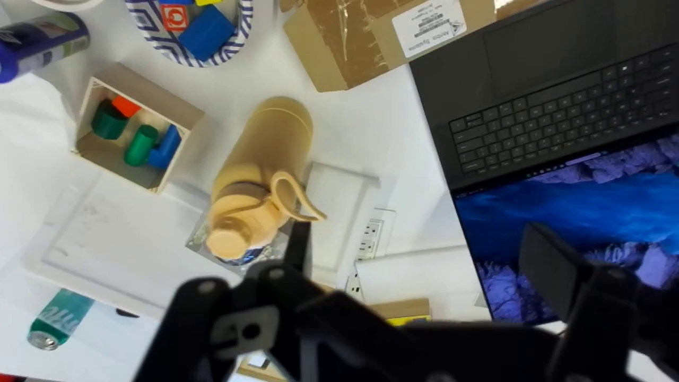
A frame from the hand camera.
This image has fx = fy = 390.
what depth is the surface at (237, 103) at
Approximately 55.8 cm

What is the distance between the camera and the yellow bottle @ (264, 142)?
Approximately 44.2 cm

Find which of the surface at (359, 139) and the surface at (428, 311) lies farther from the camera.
The surface at (428, 311)

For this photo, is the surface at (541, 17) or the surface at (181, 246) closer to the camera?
The surface at (541, 17)

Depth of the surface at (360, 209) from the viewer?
Approximately 62.0 cm

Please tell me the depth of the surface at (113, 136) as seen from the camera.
Approximately 58.0 cm

